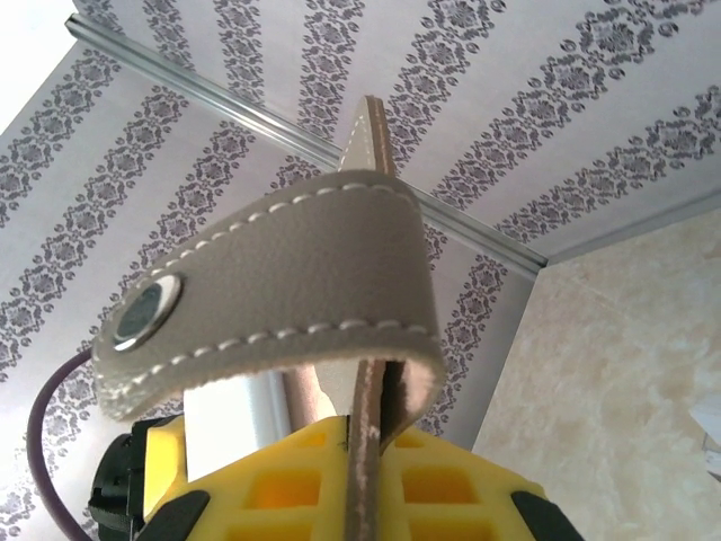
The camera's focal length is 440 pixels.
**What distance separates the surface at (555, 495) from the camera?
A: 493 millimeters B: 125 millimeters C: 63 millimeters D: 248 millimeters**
A

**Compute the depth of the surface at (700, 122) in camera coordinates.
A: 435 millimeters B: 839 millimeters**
A

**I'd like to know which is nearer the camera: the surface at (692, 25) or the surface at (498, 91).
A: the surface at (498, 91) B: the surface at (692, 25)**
B

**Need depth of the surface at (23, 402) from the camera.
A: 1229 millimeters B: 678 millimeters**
B

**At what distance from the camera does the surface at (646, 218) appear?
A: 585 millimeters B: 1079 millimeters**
A

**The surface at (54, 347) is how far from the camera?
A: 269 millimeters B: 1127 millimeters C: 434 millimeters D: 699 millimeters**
D

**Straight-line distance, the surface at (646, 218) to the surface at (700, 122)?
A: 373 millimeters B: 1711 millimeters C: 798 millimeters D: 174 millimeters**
D

